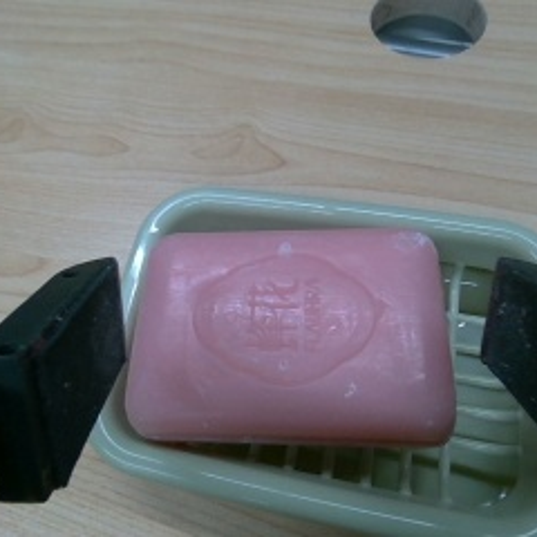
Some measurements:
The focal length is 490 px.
<question>Need to know how long the pink soap bar is before moving on. Tell me briefly.</question>
<answer>around 0.076 m</answer>
<question>How far is it from the green soap dish at [486, 486] over to the pink soap bar at [291, 352]? Tell me briefly.</question>
<answer>Close to 0.061 m.</answer>
<question>Along the viewing direction, how far away is the green soap dish? Tell me briefly.</question>
<answer>Approximately 0.120 m.</answer>
<question>To grasp the pink soap bar, what opening width is needed? Tell me briefly.</question>
<answer>I'd say 0.052 m.</answer>
